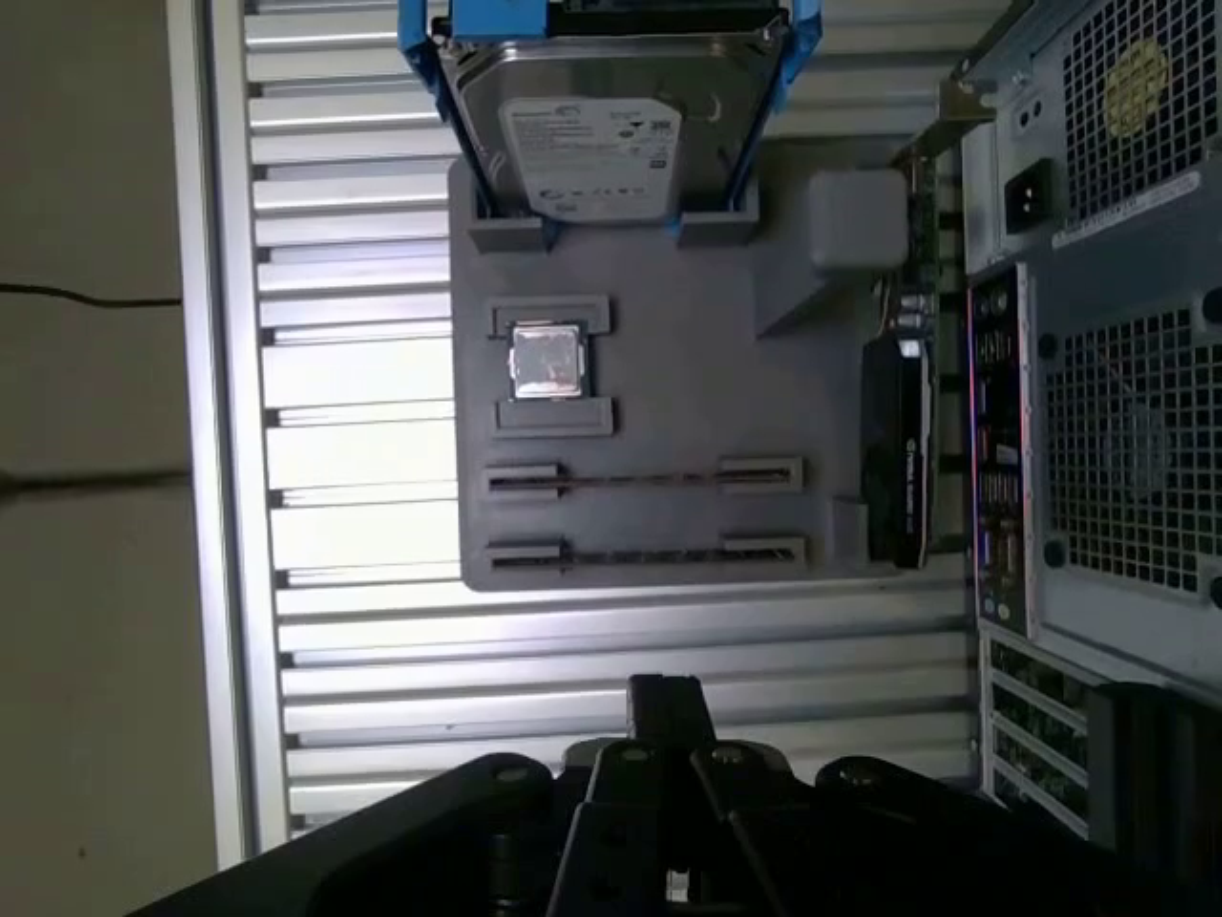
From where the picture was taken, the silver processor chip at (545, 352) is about 347 mm away.
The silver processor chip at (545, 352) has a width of 34 mm.
